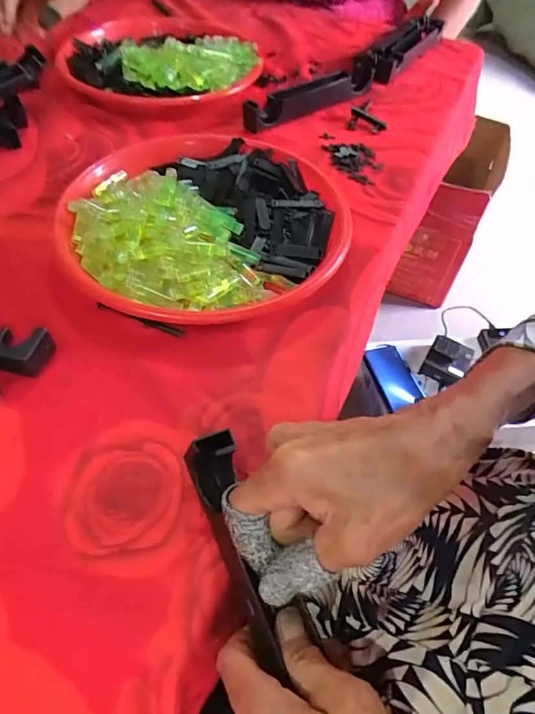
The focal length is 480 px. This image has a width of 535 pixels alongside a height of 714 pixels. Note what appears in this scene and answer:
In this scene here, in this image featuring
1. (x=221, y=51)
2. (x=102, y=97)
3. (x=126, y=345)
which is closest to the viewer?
(x=126, y=345)

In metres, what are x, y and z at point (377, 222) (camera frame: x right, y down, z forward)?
(0.108, -0.131, 0.471)

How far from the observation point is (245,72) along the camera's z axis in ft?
1.93

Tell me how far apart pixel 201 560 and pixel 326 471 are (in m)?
0.11

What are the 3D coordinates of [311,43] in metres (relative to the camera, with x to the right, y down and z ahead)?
(0.064, -0.459, 0.708)

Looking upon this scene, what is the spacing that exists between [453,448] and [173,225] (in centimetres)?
28.1

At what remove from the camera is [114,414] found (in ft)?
1.06

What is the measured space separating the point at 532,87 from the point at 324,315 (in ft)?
6.86

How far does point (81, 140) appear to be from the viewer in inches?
20.62

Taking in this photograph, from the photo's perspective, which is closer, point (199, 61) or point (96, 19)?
point (199, 61)

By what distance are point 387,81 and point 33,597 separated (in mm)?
689

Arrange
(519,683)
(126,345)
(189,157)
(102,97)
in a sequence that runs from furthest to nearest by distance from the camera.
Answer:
(102,97), (189,157), (126,345), (519,683)

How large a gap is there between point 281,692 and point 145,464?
0.490ft

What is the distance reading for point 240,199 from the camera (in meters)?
0.45

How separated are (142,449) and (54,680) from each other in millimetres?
127

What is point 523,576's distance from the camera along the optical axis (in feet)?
0.77

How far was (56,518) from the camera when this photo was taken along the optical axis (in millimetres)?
287

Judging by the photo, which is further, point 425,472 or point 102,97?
point 102,97

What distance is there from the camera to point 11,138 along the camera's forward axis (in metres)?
0.51

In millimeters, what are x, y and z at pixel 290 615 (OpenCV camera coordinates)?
(12, 136, 254)

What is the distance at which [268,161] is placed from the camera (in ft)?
1.55

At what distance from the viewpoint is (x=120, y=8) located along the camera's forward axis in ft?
2.58

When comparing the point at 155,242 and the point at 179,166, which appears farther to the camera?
the point at 179,166
